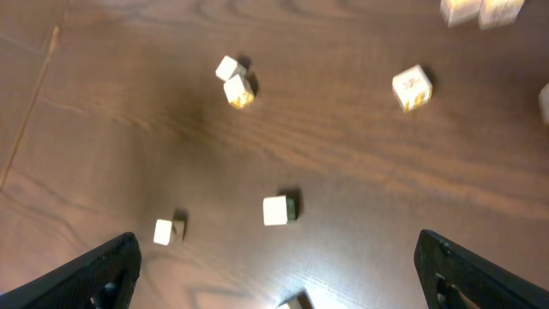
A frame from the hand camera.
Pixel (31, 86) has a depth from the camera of 0.779 m.
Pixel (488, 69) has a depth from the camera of 0.290 m.
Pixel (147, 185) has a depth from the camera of 0.490 m.
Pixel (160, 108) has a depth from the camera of 0.515 m.
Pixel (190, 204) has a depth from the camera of 0.437 m.
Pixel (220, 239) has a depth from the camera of 0.400 m.
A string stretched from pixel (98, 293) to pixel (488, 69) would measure 0.372 m.
